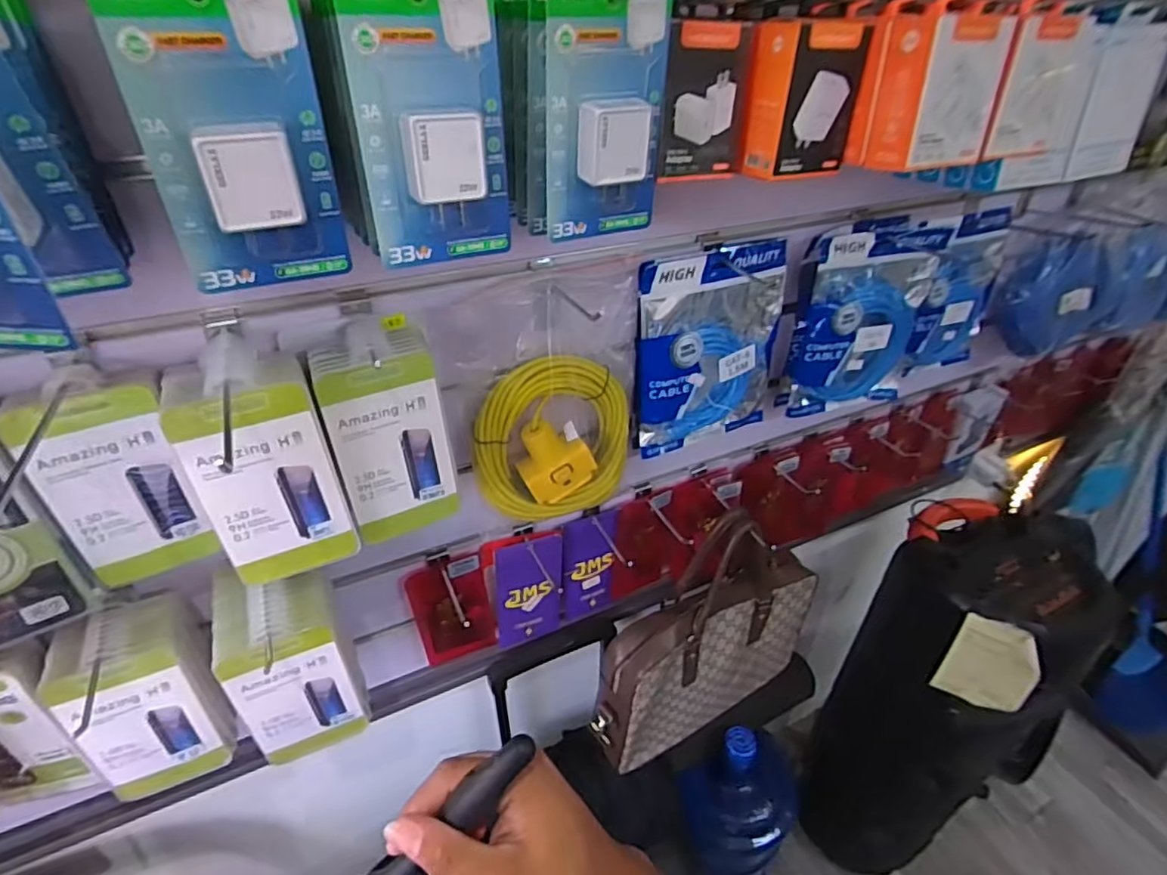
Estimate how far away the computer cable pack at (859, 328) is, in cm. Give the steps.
Edge pixels: (887, 218), (820, 412)
Physical span: about 24.8 cm
Span in the image = sqrt((887 - 820)^2 + (412 - 218)^2) = 205 px
Focal length: about 600 px
Depth = focal length * physical span / span in the image = 600 * 24.8 / 205 = 72.6 cm
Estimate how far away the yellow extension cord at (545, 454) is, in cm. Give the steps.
Edge pixels: (548, 355), (548, 520)
Physical span: about 17.2 cm
Span in the image = 520 - 355 = 165 px
Depth = focal length * physical span / span in the image = 600 * 17.2 / 165 = 62.5 cm
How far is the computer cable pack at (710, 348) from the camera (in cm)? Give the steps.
Edge pixels: (784, 239), (643, 457)
Physical span: about 28.7 cm
Span in the image = sqrt((784 - 643)^2 + (457 - 239)^2) = 260 px
Depth = focal length * physical span / span in the image = 600 * 28.7 / 260 = 66.2 cm
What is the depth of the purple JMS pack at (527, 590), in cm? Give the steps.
Edge pixels: (528, 538), (529, 640)
Physical span: about 12.8 cm
Span in the image = sqrt((529 - 528)^2 + (640 - 538)^2) = 102 px
Depth = focal length * physical span / span in the image = 600 * 12.8 / 102 = 75.3 cm
